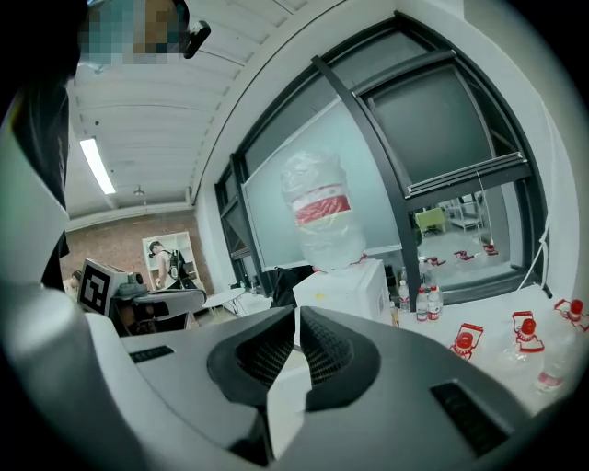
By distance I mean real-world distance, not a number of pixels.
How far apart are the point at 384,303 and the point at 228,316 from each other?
2.47 m

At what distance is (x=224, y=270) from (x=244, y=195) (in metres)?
1.33

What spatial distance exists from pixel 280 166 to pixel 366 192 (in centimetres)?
92.2

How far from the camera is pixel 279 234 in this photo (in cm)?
156.3

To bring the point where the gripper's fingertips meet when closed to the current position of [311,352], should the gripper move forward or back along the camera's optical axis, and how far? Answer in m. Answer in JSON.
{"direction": "back", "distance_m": 0.024}

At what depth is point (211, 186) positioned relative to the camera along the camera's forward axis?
87.43 inches

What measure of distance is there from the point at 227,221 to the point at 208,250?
73.5 centimetres

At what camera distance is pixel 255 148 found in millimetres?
1604

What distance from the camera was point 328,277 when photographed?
52.8 centimetres

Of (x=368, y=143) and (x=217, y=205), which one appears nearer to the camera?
(x=368, y=143)

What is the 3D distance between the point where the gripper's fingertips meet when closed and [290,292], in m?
1.36

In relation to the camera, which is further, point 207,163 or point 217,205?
point 217,205

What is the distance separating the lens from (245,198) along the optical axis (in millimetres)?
1836

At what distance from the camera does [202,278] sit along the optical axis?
2.56 meters

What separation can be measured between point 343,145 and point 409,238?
2.654 feet

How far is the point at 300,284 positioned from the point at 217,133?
2004 mm

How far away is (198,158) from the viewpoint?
1.80 meters

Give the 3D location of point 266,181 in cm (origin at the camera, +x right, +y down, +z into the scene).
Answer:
(-33.1, -65.7, 153.0)

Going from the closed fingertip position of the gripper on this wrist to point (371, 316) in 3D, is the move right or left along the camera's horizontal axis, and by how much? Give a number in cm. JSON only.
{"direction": "right", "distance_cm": 23.9}

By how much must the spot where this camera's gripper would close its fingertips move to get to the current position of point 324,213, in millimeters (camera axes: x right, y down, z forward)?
(111, -137, 369)

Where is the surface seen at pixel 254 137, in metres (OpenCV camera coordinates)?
(-0.525, -1.307, 1.533)

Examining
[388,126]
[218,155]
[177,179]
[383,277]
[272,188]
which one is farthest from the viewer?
[177,179]

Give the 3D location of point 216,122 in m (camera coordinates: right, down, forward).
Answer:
(-0.997, -1.473, 1.327)

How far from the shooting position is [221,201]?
2.27m

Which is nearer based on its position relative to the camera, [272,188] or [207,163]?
[272,188]

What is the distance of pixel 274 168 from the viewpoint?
1417mm

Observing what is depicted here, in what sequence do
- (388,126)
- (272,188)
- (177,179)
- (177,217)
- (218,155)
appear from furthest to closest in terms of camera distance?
(177,217) → (177,179) → (218,155) → (272,188) → (388,126)
